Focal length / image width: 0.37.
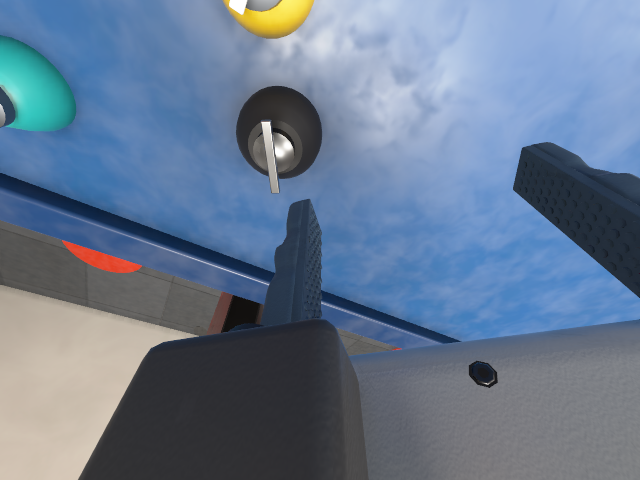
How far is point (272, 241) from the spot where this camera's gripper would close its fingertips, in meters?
0.198

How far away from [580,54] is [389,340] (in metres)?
0.403

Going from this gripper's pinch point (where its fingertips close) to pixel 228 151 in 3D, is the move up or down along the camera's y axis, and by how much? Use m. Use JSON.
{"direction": "up", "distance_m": 0.073}

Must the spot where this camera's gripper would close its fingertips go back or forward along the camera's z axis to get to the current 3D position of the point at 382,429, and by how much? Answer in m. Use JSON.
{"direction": "back", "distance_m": 0.094}

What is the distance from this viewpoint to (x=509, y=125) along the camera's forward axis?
234mm

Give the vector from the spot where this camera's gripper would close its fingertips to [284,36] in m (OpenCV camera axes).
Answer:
(-0.024, -0.135, 0.052)

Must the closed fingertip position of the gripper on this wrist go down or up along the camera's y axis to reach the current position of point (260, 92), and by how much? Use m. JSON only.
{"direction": "up", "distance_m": 0.105}

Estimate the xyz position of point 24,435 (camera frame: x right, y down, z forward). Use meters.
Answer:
(-1.575, 1.042, 1.369)

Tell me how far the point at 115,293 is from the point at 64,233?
6.306ft

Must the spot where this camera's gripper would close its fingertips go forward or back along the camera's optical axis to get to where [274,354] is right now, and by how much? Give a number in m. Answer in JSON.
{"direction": "back", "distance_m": 0.102}

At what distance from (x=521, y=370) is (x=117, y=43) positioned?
299 millimetres

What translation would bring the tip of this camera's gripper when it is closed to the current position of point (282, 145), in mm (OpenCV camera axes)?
(-27, -58, 57)

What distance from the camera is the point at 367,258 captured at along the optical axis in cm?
34.3

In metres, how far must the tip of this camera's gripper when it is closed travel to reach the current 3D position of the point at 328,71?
0.143

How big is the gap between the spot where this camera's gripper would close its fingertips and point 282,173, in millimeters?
102

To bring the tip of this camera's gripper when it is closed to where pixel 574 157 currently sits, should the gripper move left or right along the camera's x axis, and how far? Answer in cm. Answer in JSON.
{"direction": "right", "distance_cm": 9.8}

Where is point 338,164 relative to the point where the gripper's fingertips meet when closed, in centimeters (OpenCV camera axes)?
(2.0, -6.3, 12.3)

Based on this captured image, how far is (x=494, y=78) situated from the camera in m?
0.211

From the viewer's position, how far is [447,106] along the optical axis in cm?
22.4

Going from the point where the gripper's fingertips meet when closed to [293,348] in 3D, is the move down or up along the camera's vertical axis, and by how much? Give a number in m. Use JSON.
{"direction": "down", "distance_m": 0.028}
